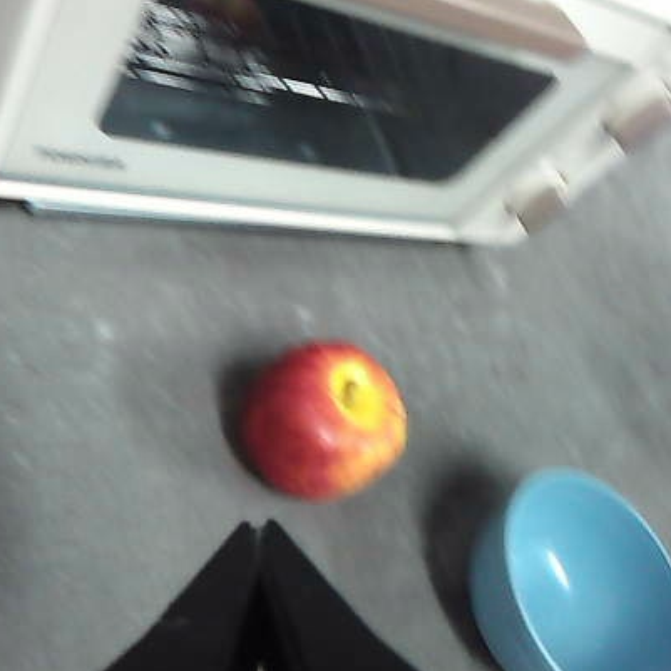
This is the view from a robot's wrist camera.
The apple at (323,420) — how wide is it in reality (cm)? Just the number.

7.8

